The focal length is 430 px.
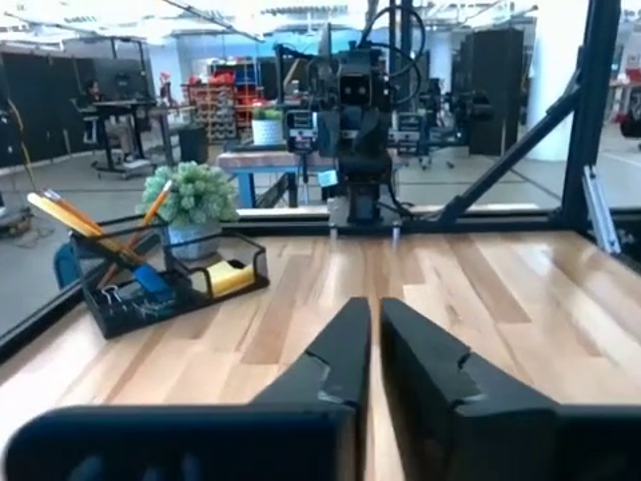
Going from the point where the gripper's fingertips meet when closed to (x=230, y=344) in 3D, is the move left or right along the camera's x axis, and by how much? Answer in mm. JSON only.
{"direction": "left", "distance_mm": 111}

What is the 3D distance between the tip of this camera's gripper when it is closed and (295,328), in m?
0.39

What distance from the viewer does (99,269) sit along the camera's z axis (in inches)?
20.50

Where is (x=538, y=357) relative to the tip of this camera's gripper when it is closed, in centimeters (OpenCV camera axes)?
(19.5, 9.3, 29.6)

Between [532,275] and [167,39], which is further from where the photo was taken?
[167,39]

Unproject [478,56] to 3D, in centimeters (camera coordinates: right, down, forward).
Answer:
(144.9, -167.9, 388.0)

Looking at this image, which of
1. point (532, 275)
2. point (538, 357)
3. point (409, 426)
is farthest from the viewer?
point (532, 275)

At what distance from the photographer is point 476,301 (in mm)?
520

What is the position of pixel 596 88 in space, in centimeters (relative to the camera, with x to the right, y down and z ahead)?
(43.9, -24.1, 66.2)

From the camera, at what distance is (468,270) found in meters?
0.60

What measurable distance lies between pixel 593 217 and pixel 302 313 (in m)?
0.51

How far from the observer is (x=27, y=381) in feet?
1.38

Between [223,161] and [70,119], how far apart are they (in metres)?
3.74

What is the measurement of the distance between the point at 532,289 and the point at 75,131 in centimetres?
525.1

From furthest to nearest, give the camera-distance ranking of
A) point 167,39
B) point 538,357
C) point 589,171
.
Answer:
point 167,39
point 589,171
point 538,357

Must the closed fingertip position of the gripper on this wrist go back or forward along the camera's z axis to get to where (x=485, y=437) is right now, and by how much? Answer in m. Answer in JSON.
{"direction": "back", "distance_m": 0.059}

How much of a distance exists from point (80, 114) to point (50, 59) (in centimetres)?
56.8

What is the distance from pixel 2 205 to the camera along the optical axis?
392.8 centimetres

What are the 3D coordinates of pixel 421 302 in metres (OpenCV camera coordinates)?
(0.124, 0.076, 0.525)

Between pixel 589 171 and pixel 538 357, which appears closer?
pixel 538 357

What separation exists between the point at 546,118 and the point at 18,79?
16.431ft

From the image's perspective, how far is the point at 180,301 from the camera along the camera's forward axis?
1.741ft

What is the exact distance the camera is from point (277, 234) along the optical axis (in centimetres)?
79.1

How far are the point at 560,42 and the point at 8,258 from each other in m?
4.99

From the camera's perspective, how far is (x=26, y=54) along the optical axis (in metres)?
4.28

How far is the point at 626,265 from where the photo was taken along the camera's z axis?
58.9 centimetres

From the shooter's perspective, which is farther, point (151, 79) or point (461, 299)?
point (151, 79)
